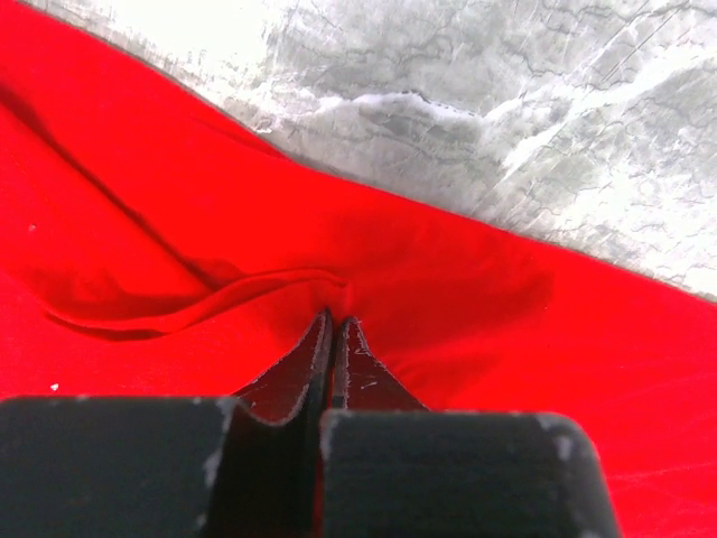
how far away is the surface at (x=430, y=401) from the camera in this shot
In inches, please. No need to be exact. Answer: Depth: 7 inches.
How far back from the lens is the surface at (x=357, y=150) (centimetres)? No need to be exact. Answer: Looks like 14 centimetres.
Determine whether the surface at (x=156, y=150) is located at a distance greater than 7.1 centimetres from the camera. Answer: yes
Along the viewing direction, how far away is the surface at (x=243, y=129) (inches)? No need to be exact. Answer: Roughly 5 inches from the viewpoint.
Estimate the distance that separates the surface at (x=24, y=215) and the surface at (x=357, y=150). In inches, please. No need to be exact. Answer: Best guess: 4 inches.
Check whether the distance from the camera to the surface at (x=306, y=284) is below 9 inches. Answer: yes
